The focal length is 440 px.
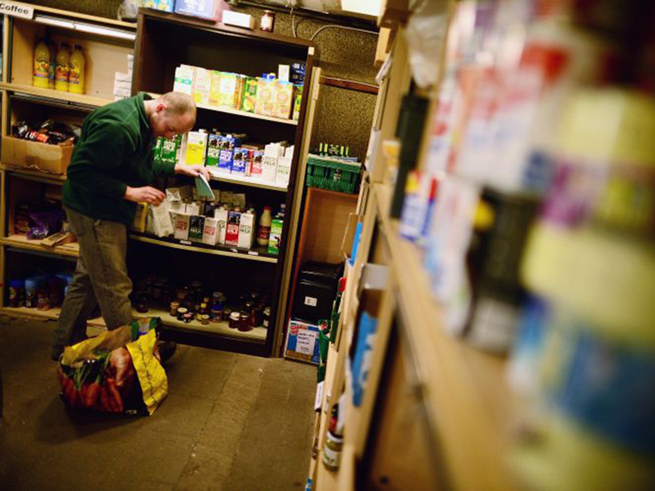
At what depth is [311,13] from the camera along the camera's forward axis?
3418mm

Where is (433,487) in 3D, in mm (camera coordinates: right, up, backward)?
(151, -345, -627)

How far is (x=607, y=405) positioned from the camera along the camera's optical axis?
0.25 meters

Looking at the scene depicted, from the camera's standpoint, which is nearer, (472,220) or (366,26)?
(472,220)

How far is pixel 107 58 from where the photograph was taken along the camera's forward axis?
135 inches

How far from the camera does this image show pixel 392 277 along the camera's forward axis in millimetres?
782

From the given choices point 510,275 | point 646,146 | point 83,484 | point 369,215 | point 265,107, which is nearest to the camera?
point 646,146

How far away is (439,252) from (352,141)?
331 cm

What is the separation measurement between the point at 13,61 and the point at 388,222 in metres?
3.47

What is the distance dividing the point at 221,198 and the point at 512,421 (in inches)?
128

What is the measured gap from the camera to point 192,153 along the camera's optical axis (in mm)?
3121

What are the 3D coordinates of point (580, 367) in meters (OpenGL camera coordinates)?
(0.15, -0.07, -0.26)

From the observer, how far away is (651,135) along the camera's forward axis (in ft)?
0.88

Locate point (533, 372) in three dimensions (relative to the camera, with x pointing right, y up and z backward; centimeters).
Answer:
(14, -9, -31)

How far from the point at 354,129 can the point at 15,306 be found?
3.05 m

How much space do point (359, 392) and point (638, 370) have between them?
81 centimetres

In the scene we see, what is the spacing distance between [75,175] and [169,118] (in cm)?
63

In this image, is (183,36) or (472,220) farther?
(183,36)

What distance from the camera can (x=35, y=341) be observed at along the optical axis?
124 inches

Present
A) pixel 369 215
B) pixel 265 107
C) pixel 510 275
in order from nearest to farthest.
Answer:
pixel 510 275, pixel 369 215, pixel 265 107

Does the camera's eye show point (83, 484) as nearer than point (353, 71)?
Yes

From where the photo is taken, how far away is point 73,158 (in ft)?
8.35

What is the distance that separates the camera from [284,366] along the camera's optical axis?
11.1 ft
